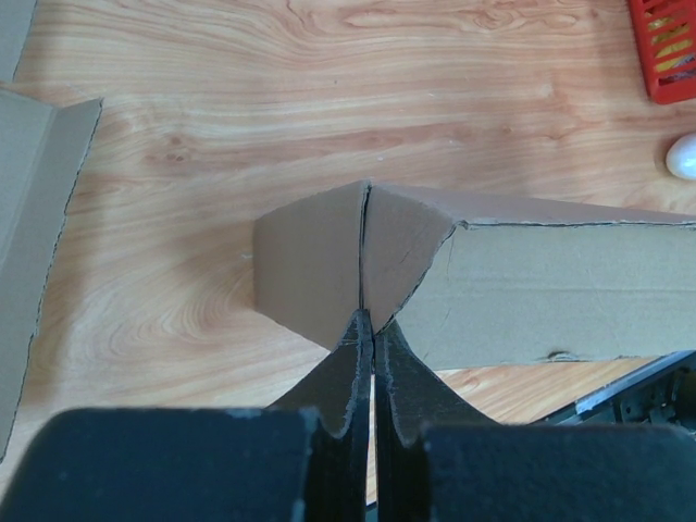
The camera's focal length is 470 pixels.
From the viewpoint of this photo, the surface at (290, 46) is 33.7 cm away.
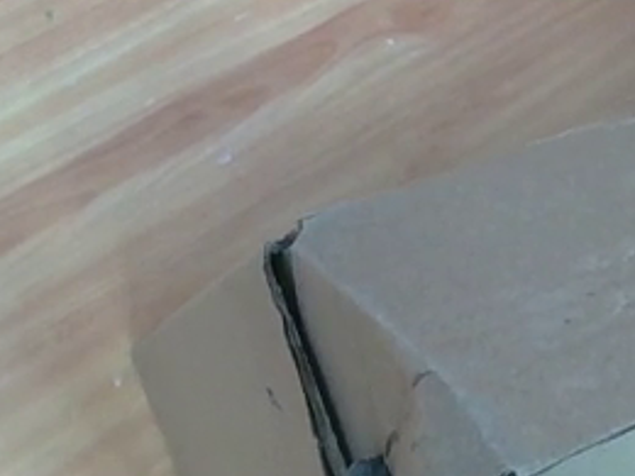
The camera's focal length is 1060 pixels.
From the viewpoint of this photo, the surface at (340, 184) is 34.5 cm away.
